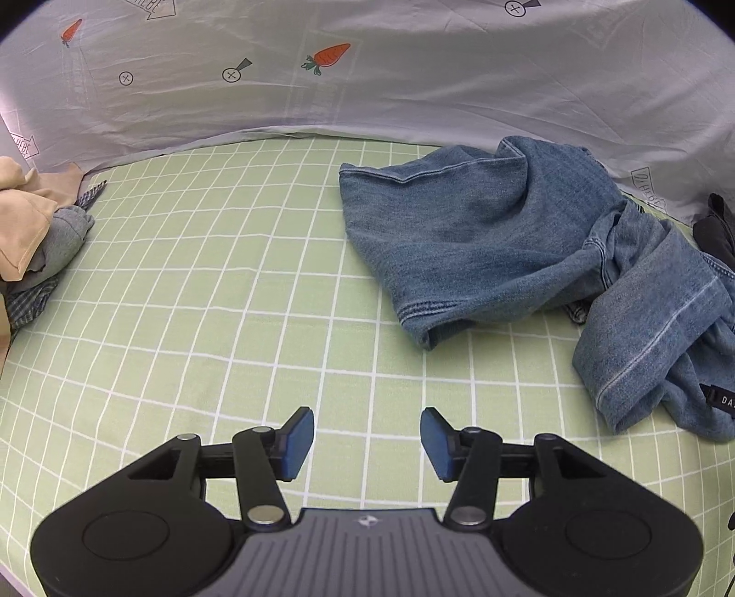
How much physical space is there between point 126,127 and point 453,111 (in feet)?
1.860

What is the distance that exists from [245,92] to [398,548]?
569mm

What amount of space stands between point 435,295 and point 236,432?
18.6 centimetres

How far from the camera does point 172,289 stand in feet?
1.009

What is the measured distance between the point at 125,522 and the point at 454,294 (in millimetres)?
257

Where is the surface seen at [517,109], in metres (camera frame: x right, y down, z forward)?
(0.234, -0.351, 0.413)

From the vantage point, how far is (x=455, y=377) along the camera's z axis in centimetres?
26.6

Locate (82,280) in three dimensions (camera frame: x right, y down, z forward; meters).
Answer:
(-0.357, -0.067, 0.316)

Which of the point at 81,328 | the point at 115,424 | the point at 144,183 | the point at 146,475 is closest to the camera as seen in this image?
the point at 146,475

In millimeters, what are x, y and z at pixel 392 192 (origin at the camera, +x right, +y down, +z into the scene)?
(28, -156, 356)

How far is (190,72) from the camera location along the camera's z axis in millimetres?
354

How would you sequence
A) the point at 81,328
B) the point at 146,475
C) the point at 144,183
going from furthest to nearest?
1. the point at 144,183
2. the point at 81,328
3. the point at 146,475

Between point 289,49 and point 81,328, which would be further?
point 289,49

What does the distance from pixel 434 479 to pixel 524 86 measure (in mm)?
536

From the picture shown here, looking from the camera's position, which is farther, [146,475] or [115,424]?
[115,424]

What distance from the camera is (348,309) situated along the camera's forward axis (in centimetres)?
29.7

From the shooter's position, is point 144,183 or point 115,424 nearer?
point 115,424

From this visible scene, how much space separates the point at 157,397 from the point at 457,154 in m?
0.401

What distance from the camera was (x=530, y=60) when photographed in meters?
0.336

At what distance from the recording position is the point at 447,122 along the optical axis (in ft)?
1.471

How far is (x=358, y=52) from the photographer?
0.362 metres

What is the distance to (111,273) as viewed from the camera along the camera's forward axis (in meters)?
0.321

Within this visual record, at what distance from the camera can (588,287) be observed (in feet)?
0.861
